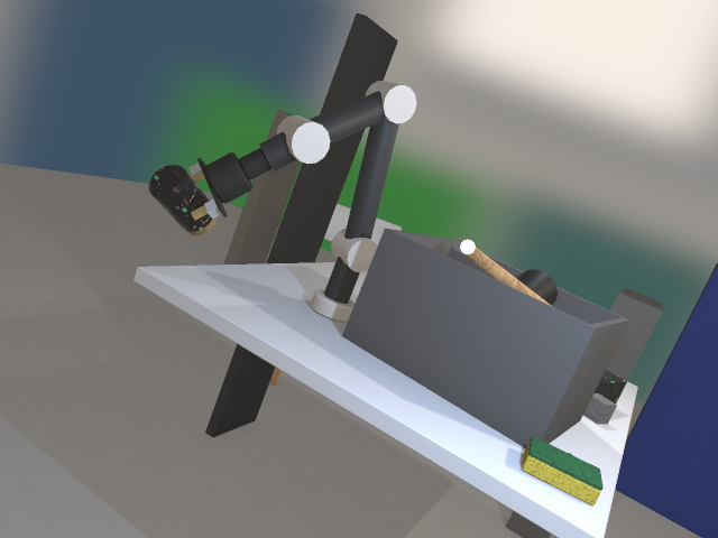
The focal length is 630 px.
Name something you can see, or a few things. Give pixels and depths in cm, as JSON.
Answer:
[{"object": "sponge", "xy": [562, 471], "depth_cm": 89.2}, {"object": "jar", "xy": [181, 198], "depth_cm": 103.1}, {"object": "block", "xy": [599, 409], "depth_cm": 126.1}]

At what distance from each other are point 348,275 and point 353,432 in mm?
1681

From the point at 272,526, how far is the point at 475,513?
92.1 centimetres

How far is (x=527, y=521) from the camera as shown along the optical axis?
2.45m

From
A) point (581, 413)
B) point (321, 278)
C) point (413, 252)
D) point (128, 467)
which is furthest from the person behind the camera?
point (128, 467)

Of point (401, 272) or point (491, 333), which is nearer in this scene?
point (491, 333)

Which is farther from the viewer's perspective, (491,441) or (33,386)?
(33,386)

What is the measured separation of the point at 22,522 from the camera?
1.61 meters

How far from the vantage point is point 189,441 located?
2238 millimetres

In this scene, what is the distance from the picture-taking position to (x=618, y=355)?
2293 millimetres

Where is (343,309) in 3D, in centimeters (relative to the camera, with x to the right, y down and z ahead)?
(-3.0, 8.1, 126.0)

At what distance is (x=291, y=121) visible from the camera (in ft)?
3.54

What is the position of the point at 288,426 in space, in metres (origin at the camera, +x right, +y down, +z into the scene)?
(-0.289, 0.650, 2.613)

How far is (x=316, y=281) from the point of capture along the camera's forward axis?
1511mm

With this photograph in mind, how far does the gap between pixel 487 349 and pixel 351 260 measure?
1.101ft

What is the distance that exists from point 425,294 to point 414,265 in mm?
55

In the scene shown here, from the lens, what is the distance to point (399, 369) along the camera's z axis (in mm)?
1120

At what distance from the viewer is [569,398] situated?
3.366ft
